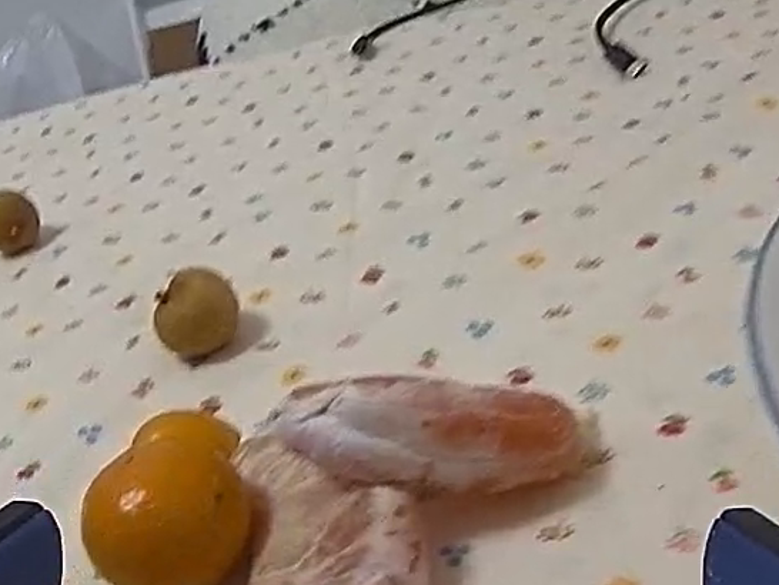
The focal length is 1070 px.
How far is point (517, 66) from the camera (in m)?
0.488
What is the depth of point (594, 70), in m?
0.460
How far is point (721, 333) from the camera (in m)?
0.280
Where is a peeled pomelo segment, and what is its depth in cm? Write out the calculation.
Location: (430, 435)
Edge pixels: (425, 491), (439, 379)
Apparent span = √((439 − 425)² + (491 − 379)²) = 113 px
Real span ≈ 2.5 cm
Depth = focal length × real span / apparent span = 1070 × 2.5 / 113 = 23.7 cm
